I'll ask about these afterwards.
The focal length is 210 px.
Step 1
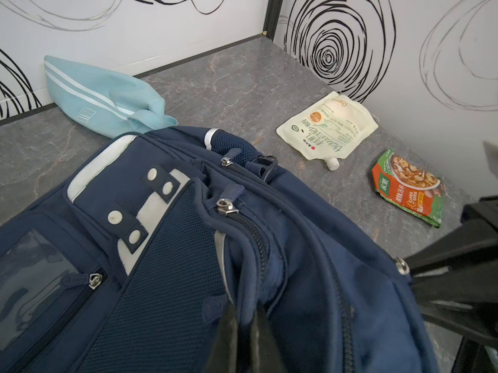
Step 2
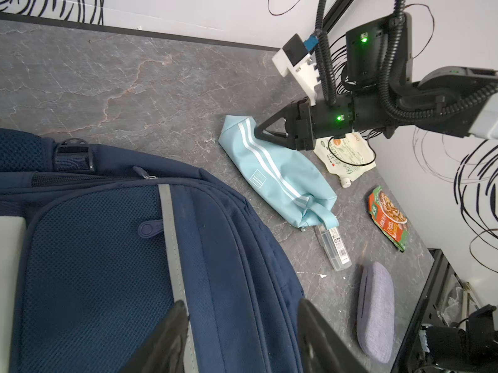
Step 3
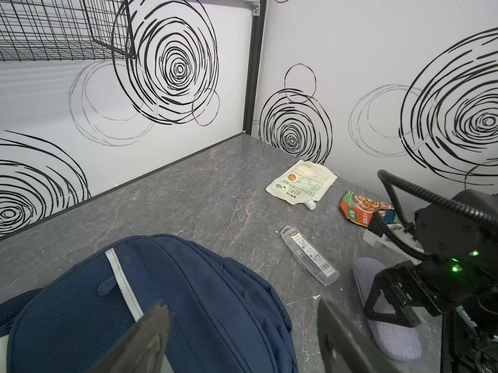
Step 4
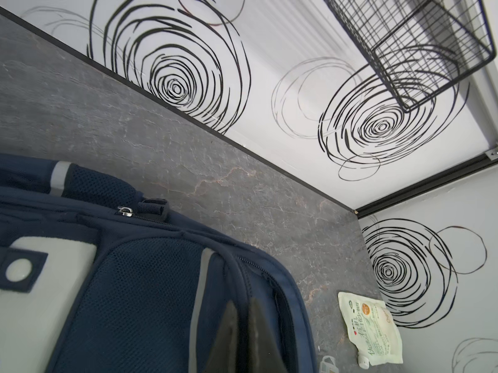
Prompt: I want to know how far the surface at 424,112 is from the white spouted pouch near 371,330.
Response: My estimate is 51.0 centimeters.

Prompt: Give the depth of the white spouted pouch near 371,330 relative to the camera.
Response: Close to 51.8 centimeters.

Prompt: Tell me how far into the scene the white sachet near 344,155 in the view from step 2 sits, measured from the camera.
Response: About 55.9 centimeters.

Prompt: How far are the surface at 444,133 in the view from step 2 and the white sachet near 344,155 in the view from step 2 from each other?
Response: Best guess: 31.4 centimeters.

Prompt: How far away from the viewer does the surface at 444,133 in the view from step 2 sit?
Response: 24.7 centimeters or so.

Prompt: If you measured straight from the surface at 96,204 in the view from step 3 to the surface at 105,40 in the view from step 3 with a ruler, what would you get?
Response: It's about 34.2 centimeters.

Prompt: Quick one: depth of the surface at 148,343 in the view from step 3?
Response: Looks like 7.2 centimeters.

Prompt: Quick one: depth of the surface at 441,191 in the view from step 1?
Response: Roughly 41.9 centimeters.

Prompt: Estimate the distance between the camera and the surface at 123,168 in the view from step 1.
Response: 27.6 centimeters.

